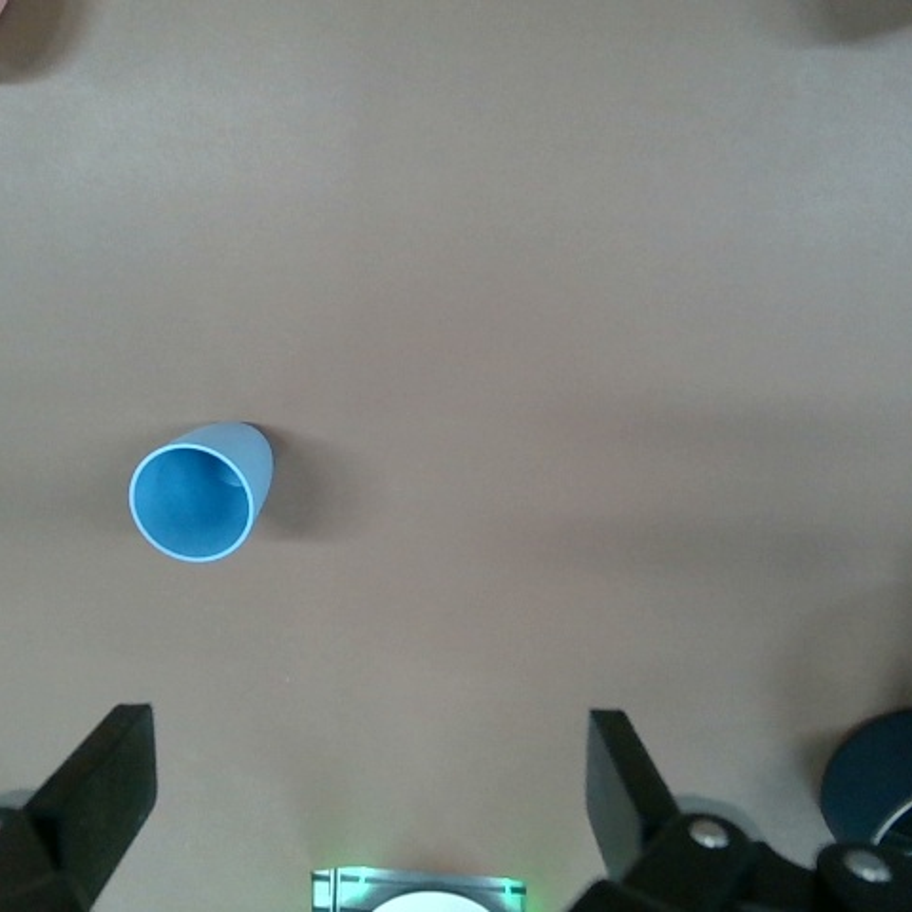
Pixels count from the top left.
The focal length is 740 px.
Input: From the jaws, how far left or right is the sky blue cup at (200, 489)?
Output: 14.8 cm to the left
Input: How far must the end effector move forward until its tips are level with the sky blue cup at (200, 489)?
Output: around 36.7 cm
